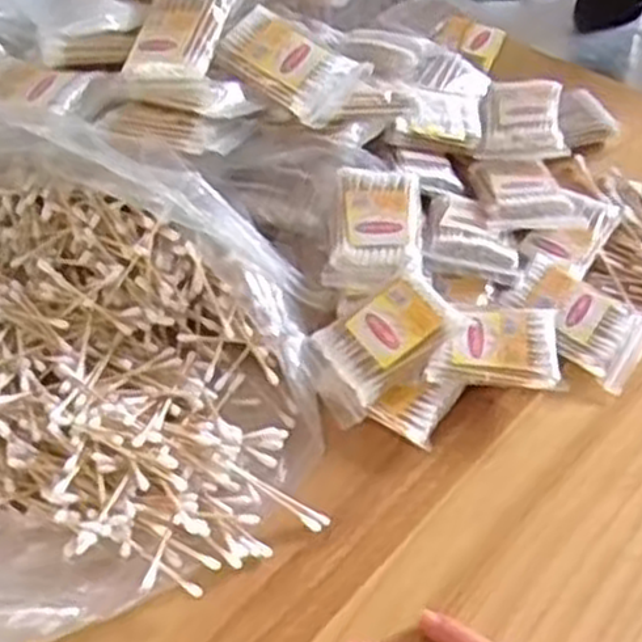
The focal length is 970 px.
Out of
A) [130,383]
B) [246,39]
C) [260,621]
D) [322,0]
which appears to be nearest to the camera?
[260,621]

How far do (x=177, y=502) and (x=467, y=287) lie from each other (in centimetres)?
23.4

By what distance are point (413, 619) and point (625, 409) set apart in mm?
185

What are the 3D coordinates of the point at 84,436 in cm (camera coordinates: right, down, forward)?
(-12.6, 6.2, 51.5)

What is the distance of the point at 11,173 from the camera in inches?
24.35

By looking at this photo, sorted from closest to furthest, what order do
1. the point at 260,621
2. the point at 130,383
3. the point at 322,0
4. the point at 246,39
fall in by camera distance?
1. the point at 260,621
2. the point at 130,383
3. the point at 246,39
4. the point at 322,0

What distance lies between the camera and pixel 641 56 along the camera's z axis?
37.35 inches

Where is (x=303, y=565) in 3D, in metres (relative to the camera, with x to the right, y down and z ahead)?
(-0.009, 0.130, 0.514)

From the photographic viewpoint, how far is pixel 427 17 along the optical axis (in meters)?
0.850

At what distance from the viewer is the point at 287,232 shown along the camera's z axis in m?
0.650

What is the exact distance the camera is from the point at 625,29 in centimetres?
97.0

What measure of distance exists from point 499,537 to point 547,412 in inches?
3.57

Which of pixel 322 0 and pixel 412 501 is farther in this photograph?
pixel 322 0

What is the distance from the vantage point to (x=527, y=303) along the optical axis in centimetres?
60.4

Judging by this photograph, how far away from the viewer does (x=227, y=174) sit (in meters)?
0.625

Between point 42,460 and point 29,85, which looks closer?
point 42,460

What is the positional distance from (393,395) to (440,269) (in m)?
0.100

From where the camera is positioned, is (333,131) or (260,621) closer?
(260,621)

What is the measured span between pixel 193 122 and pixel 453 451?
25.4cm

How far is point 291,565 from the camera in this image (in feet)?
1.683

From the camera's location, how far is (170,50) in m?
0.601

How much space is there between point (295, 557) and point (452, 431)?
12.2 centimetres

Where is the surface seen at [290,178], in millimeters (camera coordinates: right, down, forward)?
(-20, -91, 625)
